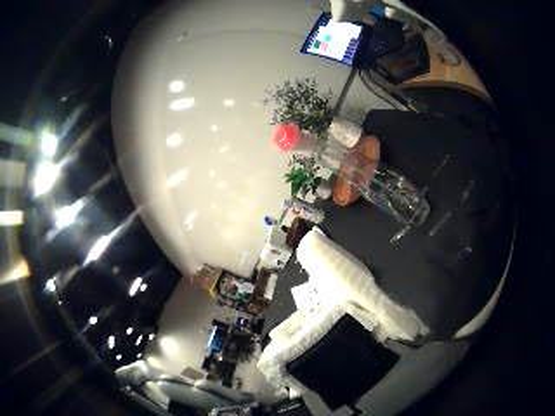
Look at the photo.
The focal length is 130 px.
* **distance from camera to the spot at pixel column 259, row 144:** 81.6cm
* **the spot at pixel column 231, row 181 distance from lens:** 104.5cm
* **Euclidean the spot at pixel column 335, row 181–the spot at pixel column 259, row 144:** 55.0cm
